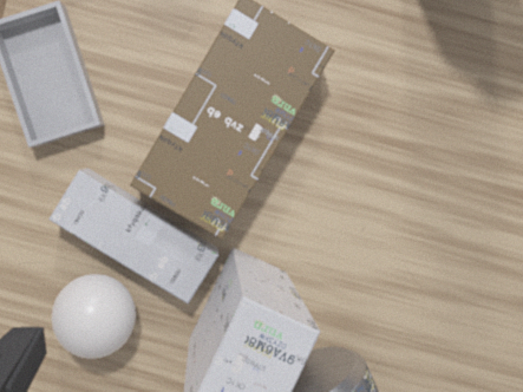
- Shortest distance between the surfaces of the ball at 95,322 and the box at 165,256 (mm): 10 millimeters
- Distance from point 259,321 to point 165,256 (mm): 93 millimeters
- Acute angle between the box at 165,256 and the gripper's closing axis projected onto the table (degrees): 33 degrees
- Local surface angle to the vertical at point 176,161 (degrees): 90 degrees
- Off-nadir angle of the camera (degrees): 7 degrees
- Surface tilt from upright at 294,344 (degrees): 90 degrees
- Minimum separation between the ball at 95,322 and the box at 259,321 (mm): 32 millimeters
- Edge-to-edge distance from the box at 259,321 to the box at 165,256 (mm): 7 millimeters
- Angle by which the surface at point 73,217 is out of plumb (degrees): 90 degrees
